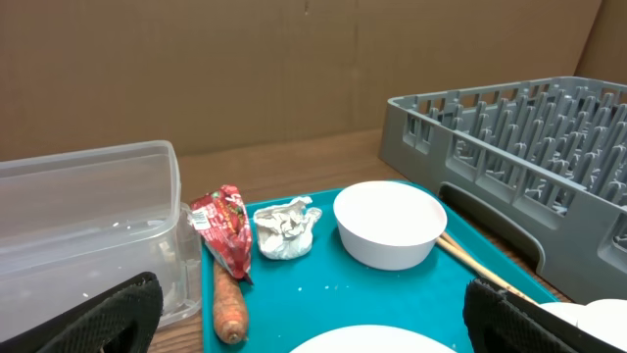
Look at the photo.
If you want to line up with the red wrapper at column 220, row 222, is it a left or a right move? Left, no doubt.
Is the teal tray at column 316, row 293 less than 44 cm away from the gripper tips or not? Yes.
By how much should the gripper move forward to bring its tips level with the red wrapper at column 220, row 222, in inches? Around 9.0 in forward.
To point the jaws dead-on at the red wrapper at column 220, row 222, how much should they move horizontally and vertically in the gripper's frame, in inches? Move 4.1 in left and 5.1 in down.
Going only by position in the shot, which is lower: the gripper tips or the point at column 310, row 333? In the shot, the point at column 310, row 333 appears lower than the gripper tips.
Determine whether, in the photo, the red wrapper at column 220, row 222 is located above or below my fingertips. In the photo, the red wrapper at column 220, row 222 is above the fingertips.
